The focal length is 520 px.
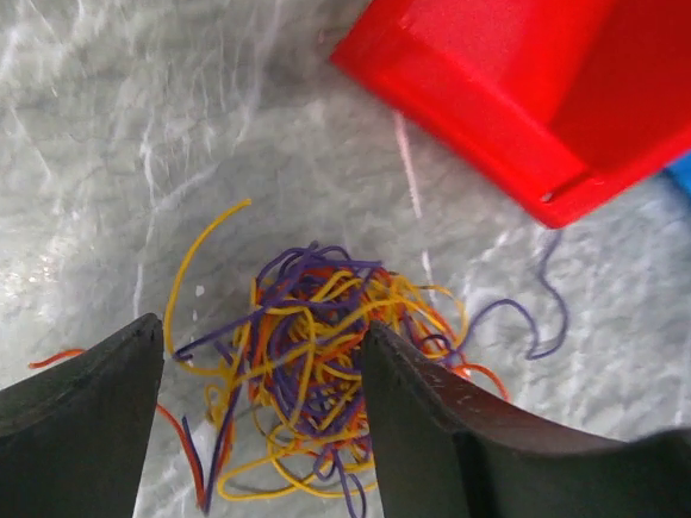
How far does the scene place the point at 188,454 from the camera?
0.197 meters

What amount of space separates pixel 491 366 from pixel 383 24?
16.0 centimetres

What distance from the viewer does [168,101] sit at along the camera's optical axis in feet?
0.628

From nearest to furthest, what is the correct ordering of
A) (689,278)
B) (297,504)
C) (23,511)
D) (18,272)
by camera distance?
(23,511), (18,272), (297,504), (689,278)

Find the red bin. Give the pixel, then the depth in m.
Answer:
(542,85), 0.255 m

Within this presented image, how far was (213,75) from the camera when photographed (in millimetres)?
198

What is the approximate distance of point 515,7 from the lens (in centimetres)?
24.8

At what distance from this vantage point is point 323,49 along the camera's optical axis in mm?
215

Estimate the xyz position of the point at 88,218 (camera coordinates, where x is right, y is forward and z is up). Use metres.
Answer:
(-0.095, 0.181, 0.015)

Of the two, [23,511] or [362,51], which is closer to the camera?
[23,511]

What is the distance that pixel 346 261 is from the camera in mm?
213

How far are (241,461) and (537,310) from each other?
6.18 inches

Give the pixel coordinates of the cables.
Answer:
[316,341]

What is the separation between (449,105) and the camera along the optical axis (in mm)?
197

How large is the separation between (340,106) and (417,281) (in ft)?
0.274

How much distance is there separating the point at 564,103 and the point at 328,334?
16.7cm

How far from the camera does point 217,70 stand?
0.650 ft

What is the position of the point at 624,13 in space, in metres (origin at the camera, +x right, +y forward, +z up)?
(0.129, 0.256, 0.114)

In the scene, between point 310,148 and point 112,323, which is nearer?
point 112,323
